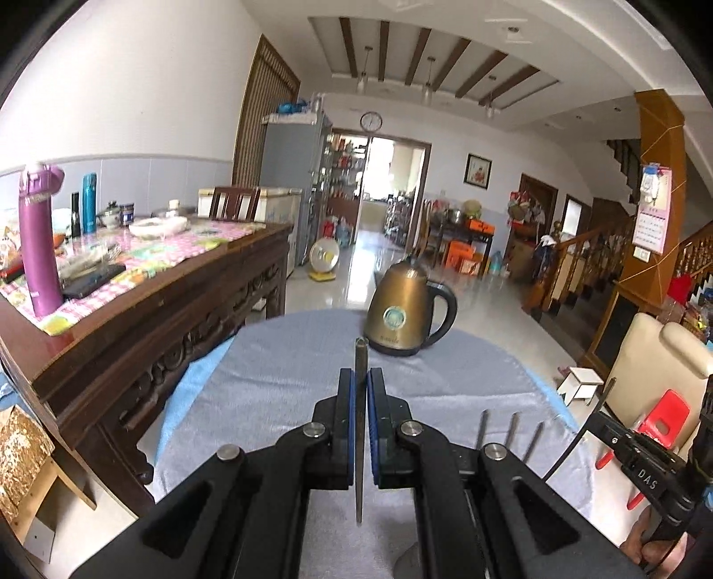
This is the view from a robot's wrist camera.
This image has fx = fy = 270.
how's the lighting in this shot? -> the room is brightly lit, with the doorway at the back looking washed out.
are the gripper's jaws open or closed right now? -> the jaws look nearly closed, with a thin metal rod between the tips.
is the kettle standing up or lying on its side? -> standing upright
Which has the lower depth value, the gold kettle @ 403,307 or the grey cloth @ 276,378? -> grey cloth
